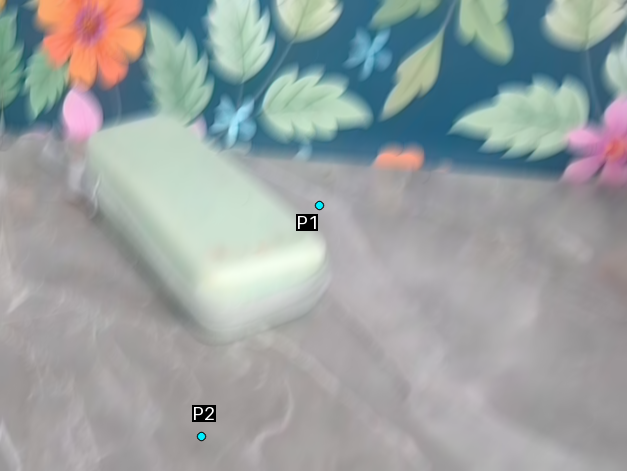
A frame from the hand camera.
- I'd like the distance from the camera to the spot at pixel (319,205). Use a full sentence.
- The estimated depth of the spot at pixel (319,205) from the camera is 39.0 cm.
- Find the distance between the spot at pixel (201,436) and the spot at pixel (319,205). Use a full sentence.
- Measured point to point, the spot at pixel (201,436) and the spot at pixel (319,205) are 18.9 cm apart.
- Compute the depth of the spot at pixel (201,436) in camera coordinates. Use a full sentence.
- The estimated depth of the spot at pixel (201,436) from the camera is 23.2 cm.
